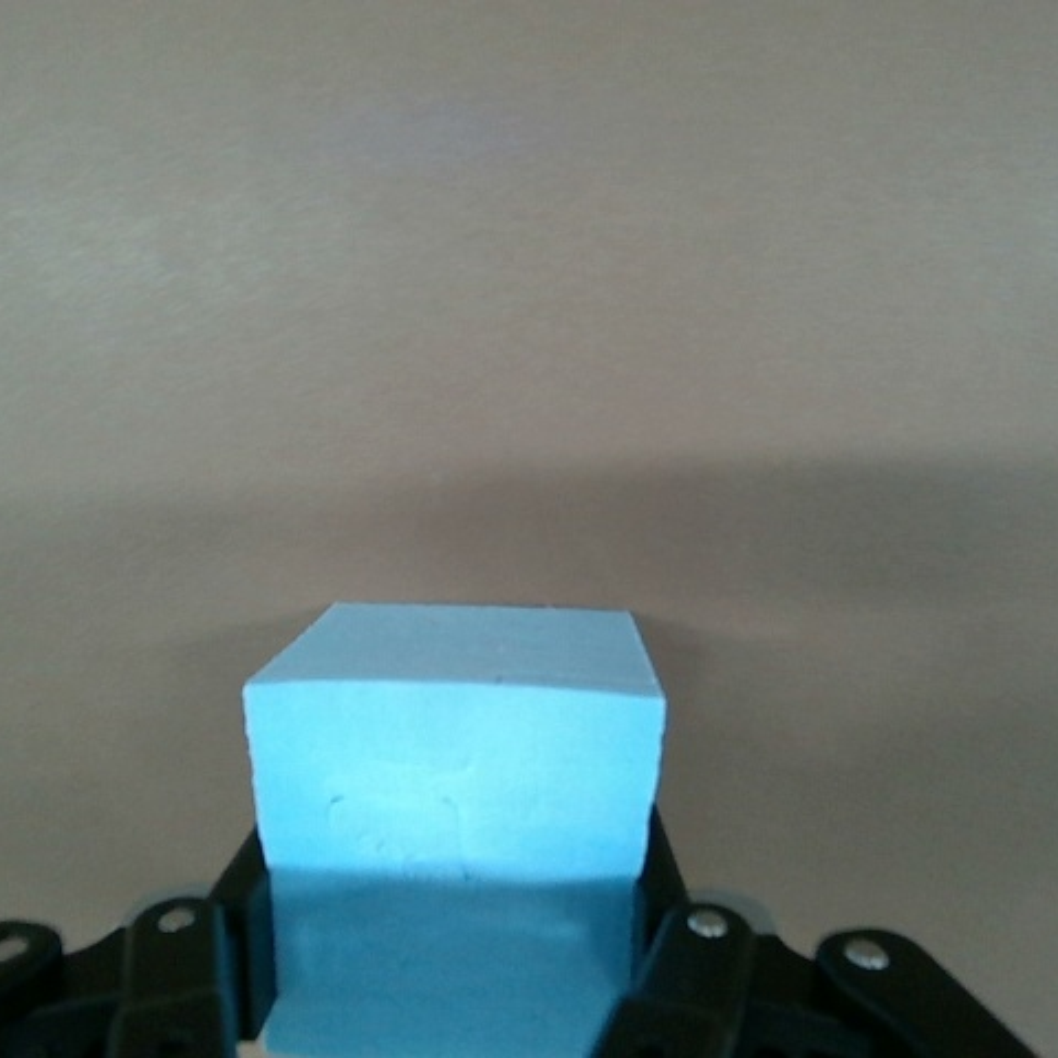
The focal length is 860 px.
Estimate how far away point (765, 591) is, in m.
0.18
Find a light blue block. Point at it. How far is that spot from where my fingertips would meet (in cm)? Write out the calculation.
Where the fingertips would meet: at (469, 843), depth ~ 16.4 cm
Light blue block: at (455, 759), depth ~ 12.4 cm
Ahead = object depth - fingertip depth = 12.4 - 16.4 = -4.0 cm
Right of the fingertips ~ 0.1 cm
Down from the fingertips ~ -2.7 cm
Total distance = sqrt(ahead**2 + right**2 + down**2) = sqrt((-4.0)**2 + 0.1**2 + (-2.7)**2) = 4.8 cm
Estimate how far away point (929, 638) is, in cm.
17.9
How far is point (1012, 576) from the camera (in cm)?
17.7
